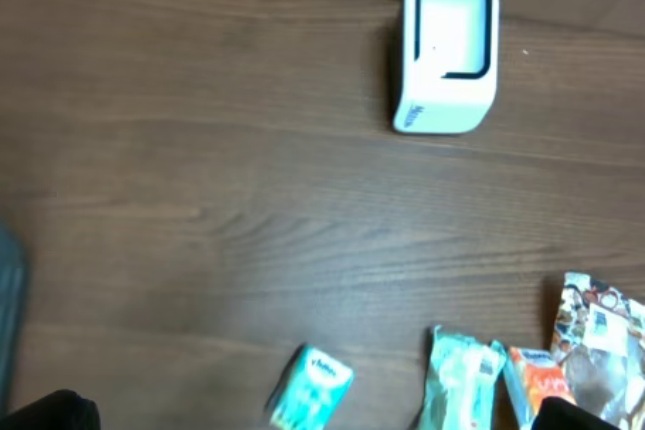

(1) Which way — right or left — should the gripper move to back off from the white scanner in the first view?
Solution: left
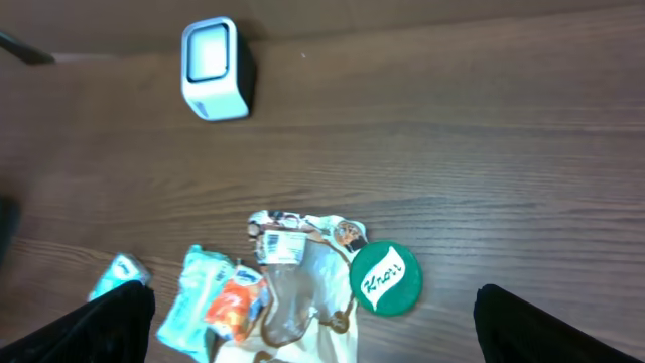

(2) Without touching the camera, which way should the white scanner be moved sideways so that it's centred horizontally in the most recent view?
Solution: right
